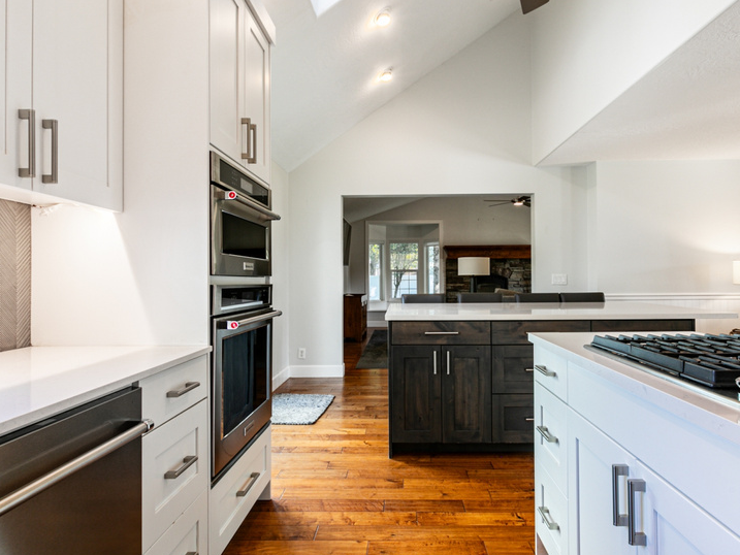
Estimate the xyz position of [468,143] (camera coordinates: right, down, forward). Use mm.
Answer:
(1035, -1390, 4996)

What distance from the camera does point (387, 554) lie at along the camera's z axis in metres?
1.79

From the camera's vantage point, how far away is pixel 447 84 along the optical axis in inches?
198

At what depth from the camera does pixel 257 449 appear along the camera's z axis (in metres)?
2.06

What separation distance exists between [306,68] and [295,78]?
0.34 ft

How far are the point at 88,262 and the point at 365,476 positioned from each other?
5.45 feet

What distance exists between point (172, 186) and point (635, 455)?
5.01ft

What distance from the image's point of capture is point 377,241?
9.70 meters

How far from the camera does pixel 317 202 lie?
5.07 m

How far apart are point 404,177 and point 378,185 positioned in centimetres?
28

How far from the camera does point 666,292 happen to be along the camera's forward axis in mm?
4541

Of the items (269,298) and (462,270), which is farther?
(462,270)

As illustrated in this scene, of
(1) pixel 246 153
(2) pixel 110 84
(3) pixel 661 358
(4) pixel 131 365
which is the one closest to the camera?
(3) pixel 661 358

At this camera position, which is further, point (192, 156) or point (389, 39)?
point (389, 39)

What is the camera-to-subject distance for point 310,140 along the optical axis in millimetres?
4637

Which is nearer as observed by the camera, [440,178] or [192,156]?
[192,156]

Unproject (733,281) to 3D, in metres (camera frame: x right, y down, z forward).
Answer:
(3.43, 0.03, 4.32)

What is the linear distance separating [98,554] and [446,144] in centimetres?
464

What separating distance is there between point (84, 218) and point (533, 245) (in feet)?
13.9

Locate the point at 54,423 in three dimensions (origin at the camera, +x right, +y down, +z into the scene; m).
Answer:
(-0.57, 0.27, 0.92)

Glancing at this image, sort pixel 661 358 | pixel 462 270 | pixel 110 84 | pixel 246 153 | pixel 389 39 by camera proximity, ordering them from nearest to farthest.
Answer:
pixel 661 358 < pixel 110 84 < pixel 246 153 < pixel 389 39 < pixel 462 270

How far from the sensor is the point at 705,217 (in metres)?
4.52

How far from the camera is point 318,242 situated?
5.07 meters
